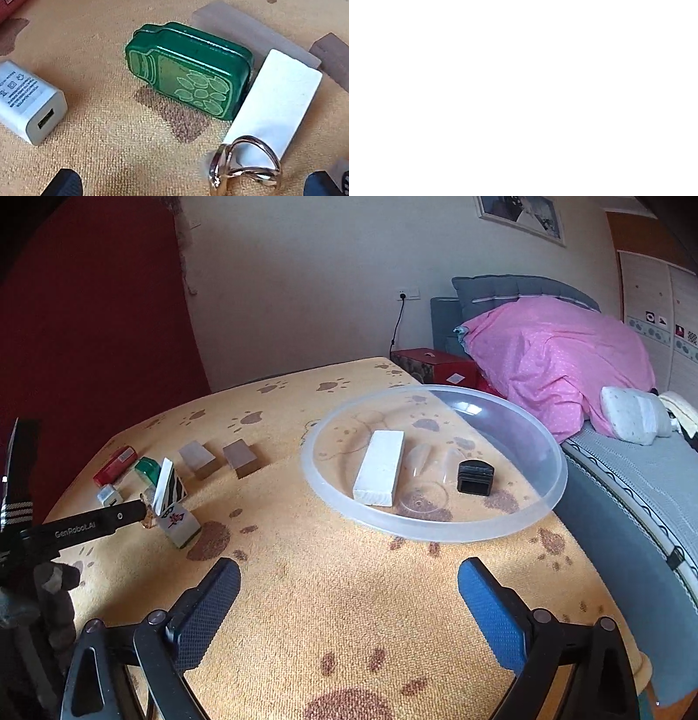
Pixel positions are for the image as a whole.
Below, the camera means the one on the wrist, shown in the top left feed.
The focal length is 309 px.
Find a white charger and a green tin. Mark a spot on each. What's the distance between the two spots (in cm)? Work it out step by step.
White charger: pixel (22, 101), depth ≈ 13.6 cm
Green tin: pixel (188, 69), depth ≈ 14.7 cm
Offset across the image ≈ 8.4 cm
Depth offset = 14.7 - 13.6 = 1.1 cm
Distance = √(offset across the image² + depth offset²) = √(8.4² + 1.1²) = 8.5 cm
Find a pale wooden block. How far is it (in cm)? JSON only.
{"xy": [254, 31], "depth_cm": 20.3}
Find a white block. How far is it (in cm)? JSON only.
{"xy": [275, 101], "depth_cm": 14.8}
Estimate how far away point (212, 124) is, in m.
0.167
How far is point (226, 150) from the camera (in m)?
0.135
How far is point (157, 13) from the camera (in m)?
0.229
